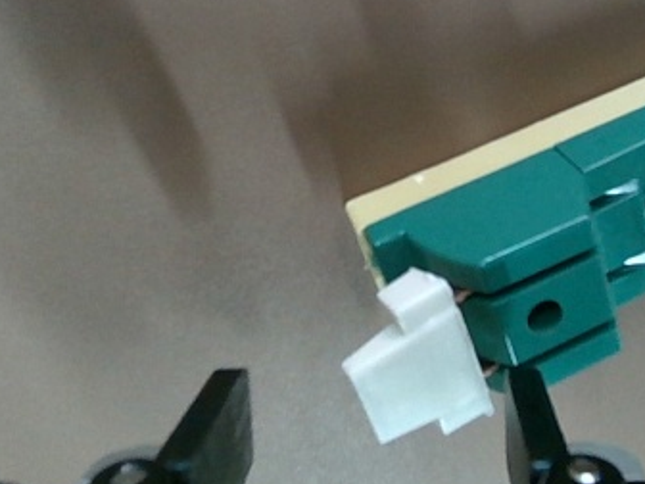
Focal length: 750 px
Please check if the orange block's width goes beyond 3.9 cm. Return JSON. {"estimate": null}
